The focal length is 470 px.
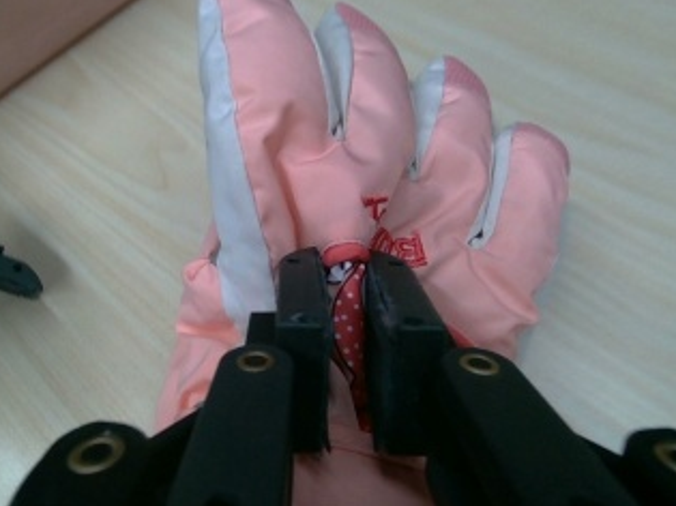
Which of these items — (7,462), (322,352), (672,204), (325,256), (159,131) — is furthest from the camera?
(159,131)

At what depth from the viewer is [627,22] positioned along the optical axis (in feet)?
0.793

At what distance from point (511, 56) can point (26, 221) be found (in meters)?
0.242

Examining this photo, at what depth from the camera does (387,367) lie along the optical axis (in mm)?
76

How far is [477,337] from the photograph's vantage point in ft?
0.339

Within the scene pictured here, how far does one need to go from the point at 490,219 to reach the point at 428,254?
2.1 centimetres

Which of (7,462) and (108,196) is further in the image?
(108,196)

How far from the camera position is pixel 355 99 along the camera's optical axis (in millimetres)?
113

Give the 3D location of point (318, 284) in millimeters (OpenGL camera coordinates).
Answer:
(-4, -6, -86)

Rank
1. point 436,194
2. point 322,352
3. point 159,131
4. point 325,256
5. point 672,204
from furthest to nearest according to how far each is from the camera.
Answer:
1. point 159,131
2. point 672,204
3. point 436,194
4. point 325,256
5. point 322,352

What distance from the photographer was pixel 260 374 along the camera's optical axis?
0.064 metres

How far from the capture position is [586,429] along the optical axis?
16.1 centimetres

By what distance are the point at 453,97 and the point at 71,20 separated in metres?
0.214

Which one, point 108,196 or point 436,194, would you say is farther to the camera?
point 108,196

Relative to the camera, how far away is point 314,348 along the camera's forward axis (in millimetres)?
74

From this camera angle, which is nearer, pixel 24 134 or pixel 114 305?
pixel 114 305

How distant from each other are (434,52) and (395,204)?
0.478ft

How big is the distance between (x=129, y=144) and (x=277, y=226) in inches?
6.10

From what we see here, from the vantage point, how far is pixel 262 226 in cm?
9.7

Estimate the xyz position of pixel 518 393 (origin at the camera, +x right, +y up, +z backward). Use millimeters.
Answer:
(24, -19, -64)

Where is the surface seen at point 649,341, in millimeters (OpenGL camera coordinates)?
(108, -31, -173)

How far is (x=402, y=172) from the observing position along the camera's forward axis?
119 mm

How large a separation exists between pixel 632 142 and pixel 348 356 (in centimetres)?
18.4
